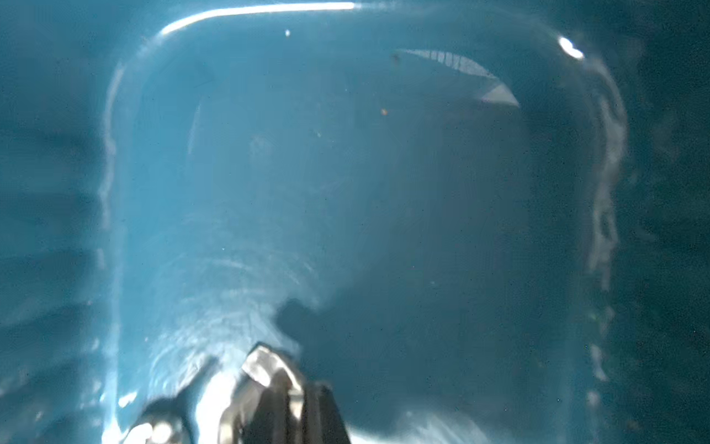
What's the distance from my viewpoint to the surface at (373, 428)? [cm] Estimated at 11.0 cm.
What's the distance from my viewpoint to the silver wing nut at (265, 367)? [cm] Estimated at 10.7 cm.
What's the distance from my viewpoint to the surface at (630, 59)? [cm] Estimated at 9.4 cm.
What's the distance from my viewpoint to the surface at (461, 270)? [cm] Estimated at 10.5 cm.
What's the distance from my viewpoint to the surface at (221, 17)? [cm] Estimated at 9.8 cm.
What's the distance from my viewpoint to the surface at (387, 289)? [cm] Estimated at 10.6 cm.
